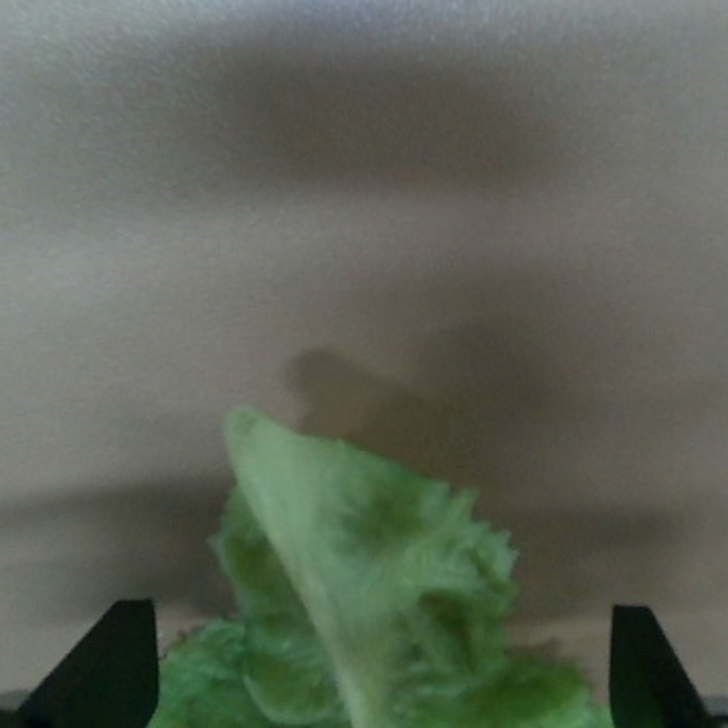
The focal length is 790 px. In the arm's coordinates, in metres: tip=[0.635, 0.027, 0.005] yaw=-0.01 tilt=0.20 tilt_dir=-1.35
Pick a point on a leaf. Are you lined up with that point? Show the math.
Leaf: pixel (369, 682)
Where the gripper would land: (392, 625)
Error right in the image ~ -0.004 m
Error up in the image ~ 0.000 m
Image right, in the arm's axes = (cos(yaw), sin(yaw)) = (cos(-0.01), sin(-0.01)) = (1.000, -0.010)
Image up, in the arm's axes = (-sin(yaw), cos(yaw)) = (0.010, 1.000)
Move = error right * image right + error up * image up = -0.004 * (1.000, -0.010) + 0.000 * (0.010, 1.000) = (-0.004, 0.000) m
Target = tip + move = (0.635, 0.027) + (-0.004, 0.000) = (0.631, 0.027) m
Length of the move = sqrt((-0.004)**2 + 0.000**2) = 0.004 m
Lined up (within 0.02 m)? 0.004 < 0.02, so yes
